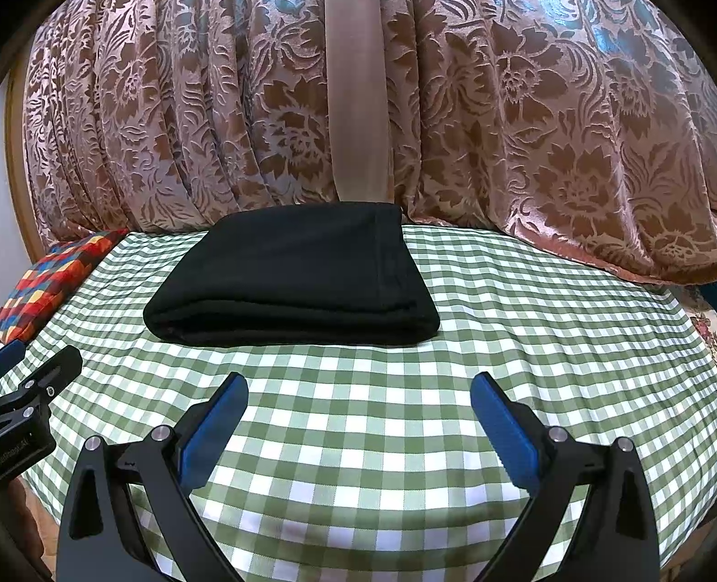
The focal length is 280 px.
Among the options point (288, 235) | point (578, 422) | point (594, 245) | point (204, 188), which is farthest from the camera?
point (204, 188)

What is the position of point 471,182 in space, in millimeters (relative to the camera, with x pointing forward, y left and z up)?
(426, -193, 187)

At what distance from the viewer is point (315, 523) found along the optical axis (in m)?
0.124

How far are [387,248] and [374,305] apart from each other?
92mm

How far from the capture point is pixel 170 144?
1.266 ft

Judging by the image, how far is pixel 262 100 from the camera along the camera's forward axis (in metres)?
0.343

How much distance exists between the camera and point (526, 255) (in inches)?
15.72

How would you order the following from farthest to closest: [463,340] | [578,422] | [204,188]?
[204,188] → [463,340] → [578,422]

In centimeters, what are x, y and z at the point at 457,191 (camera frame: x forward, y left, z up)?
(44.9, -17.3, 17.7)

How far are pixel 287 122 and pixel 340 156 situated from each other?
0.344ft

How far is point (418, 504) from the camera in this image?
134 mm

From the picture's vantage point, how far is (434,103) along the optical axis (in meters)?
0.343

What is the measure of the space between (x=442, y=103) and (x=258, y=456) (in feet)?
1.571

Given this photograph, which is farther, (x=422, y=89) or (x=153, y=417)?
(x=422, y=89)

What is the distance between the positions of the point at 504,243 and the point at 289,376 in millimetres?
393

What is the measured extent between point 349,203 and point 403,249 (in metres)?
0.117

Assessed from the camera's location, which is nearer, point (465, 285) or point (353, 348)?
point (353, 348)

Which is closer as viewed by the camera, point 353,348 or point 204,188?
point 353,348

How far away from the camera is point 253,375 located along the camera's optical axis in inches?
8.86

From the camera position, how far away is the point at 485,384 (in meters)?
0.096

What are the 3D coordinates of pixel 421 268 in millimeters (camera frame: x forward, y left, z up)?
(368, -85, 30)

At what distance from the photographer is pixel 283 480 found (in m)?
0.148

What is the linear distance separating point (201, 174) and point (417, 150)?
0.389 m
